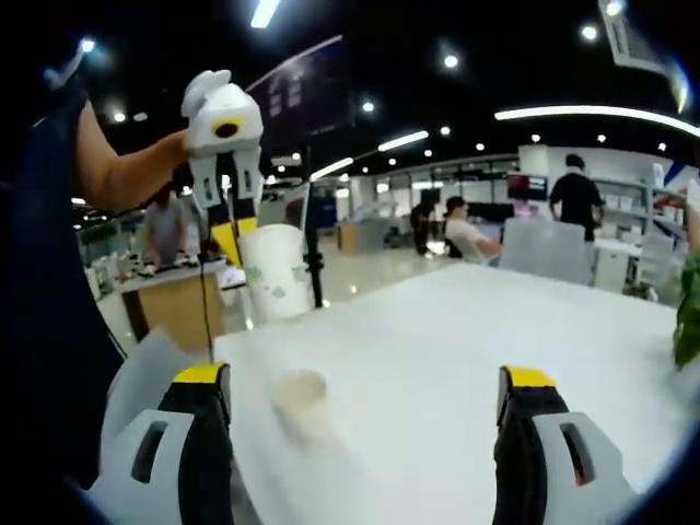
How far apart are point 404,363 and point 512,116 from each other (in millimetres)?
3865

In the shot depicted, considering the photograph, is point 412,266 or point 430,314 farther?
point 412,266

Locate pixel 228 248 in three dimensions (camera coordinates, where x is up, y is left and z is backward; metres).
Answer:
(0.016, 0.126, -0.195)

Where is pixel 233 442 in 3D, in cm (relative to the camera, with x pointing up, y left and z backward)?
(-26.2, 18.8, -22.9)

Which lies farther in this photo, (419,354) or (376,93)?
(376,93)

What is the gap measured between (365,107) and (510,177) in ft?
6.960

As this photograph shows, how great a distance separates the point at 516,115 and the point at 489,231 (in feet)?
7.148

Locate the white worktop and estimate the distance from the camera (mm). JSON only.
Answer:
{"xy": [459, 350], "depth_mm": 446}

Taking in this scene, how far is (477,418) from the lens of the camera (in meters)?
0.261

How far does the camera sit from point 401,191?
218.33 inches

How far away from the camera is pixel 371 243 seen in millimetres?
5555

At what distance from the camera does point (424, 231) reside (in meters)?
5.048

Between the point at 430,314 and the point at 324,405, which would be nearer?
the point at 324,405

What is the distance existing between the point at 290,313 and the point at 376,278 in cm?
362.9

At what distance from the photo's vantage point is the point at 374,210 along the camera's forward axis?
5.586 metres

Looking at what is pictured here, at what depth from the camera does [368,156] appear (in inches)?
219.08

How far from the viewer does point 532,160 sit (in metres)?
3.539

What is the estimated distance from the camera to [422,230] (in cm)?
506.5
